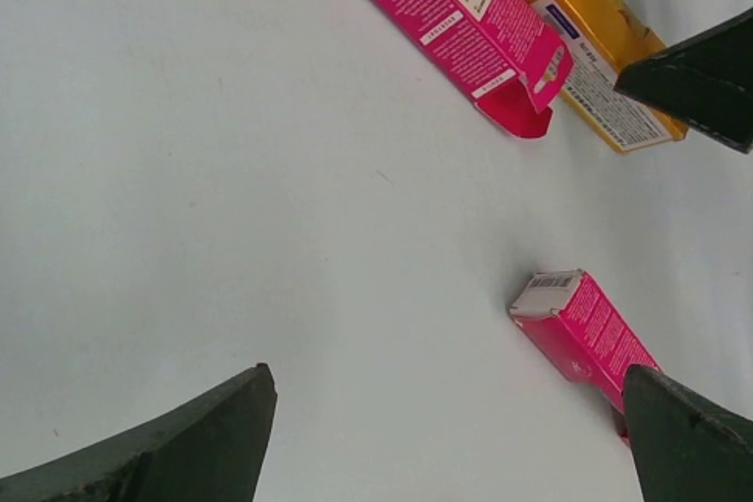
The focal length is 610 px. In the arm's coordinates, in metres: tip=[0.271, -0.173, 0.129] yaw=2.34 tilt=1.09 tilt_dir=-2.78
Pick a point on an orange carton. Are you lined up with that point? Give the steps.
Orange carton: pixel (572, 27)
Going straight down, the gripper lands at: (265, 371)
Gap right in the image ≈ 0.139 m
Gap up in the image ≈ 0.173 m
Image right, in the arm's axes = (cos(yaw), sin(yaw)) = (cos(2.34), sin(2.34)) = (-0.696, 0.718)
Image up, in the arm's axes = (-sin(yaw), cos(yaw)) = (-0.718, -0.696)
Move = gap right · image right + gap up · image up = 0.139 · (-0.696, 0.718) + 0.173 · (-0.718, -0.696) = (-0.221, -0.021) m
New position = tip + move = (0.271, -0.173) + (-0.221, -0.021) = (0.050, -0.194) m
Length of the move = √((-0.221)² + (-0.021)²) = 0.222 m
Lined up (within 0.02 m)? 0.222 ≥ 0.02, so no
